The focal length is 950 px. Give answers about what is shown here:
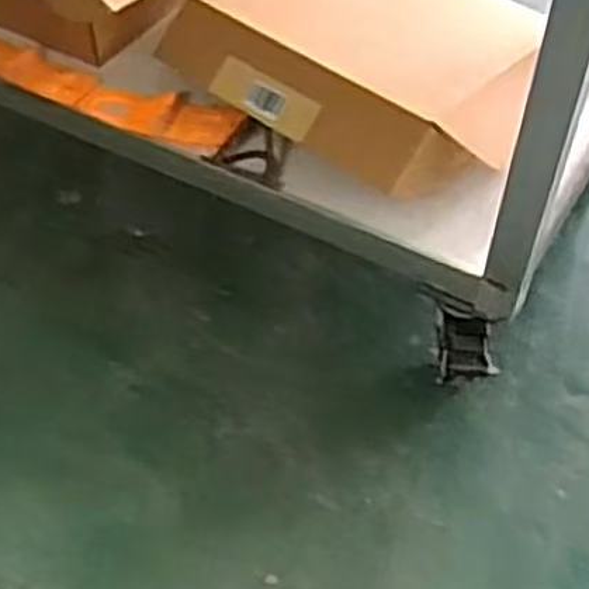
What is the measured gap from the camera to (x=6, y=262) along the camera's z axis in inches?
45.59

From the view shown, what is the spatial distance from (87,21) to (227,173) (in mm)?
258

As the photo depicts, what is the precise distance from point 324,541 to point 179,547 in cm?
13.9

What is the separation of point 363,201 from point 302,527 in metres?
0.34

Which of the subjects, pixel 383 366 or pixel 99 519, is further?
pixel 383 366

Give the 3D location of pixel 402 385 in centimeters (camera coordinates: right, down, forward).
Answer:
(11.6, 9.8, 101.7)

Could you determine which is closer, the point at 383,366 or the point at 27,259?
the point at 383,366

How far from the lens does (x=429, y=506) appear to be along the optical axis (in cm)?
91.5

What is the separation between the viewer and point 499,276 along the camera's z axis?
0.93 metres

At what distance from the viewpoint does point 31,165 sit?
1.26 m

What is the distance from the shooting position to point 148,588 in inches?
34.53

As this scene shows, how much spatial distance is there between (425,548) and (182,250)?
480 mm

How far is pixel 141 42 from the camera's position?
1.18 meters

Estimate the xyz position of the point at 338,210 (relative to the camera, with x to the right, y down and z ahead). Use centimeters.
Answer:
(4.6, -8.9, 102.1)

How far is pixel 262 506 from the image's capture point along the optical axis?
0.93m

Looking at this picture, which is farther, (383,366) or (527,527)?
(383,366)

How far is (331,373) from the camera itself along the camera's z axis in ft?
3.38

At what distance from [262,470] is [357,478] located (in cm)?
9.6

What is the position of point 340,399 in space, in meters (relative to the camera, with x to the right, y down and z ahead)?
(0.049, 0.112, 1.006)

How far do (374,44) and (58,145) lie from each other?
45.0cm

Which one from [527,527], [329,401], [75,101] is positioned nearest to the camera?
[527,527]

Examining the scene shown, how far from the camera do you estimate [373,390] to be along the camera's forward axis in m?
1.01

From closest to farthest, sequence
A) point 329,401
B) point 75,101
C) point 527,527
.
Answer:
point 527,527, point 329,401, point 75,101
